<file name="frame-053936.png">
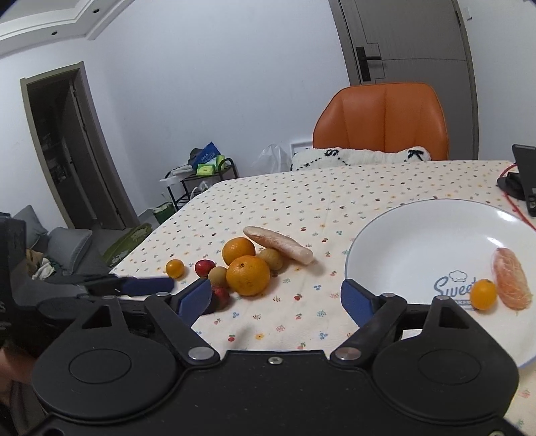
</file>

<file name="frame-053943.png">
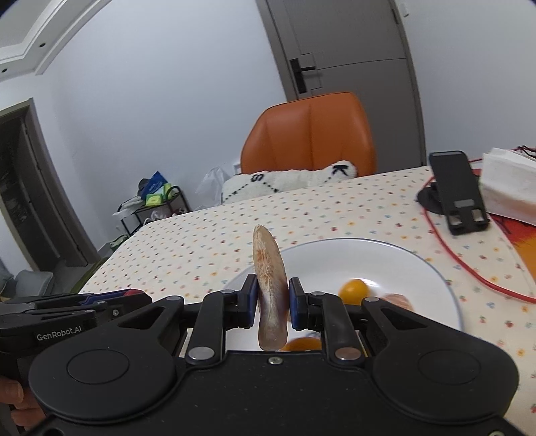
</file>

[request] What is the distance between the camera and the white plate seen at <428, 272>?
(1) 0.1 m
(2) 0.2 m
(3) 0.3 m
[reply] 2
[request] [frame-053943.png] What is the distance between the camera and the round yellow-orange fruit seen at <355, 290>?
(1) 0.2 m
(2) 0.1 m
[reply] 1
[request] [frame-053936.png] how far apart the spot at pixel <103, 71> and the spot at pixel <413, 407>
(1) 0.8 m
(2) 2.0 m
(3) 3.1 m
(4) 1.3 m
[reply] 3
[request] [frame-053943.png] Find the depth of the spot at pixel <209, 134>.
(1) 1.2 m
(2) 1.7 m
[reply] 2
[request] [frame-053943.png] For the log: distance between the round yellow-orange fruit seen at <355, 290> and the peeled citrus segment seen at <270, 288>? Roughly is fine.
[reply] 0.1 m.
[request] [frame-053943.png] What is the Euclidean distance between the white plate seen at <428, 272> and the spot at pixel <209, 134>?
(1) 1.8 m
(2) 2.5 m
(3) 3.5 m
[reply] 1
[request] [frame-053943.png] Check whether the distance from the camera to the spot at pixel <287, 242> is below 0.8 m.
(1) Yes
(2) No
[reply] 1
